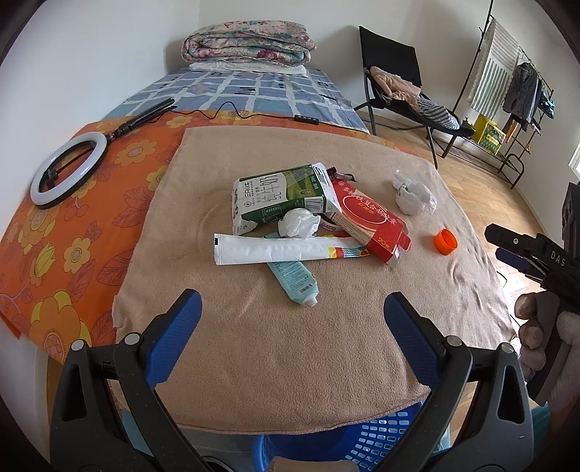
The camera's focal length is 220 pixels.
the spot at (408, 60) distance to camera (centimeters): 116.7
dist the spot at (408, 60) to the spot at (369, 86) (centimeters): 53.0
the spot at (186, 154) range from camera (centimeters): 37.1
depth to the spot at (389, 151) (centimeters): 51.2
nearer to lens (the spot at (369, 86) / the spot at (238, 163)): spot at (238, 163)
nearer to lens (the spot at (390, 165) / the spot at (450, 145)): spot at (390, 165)
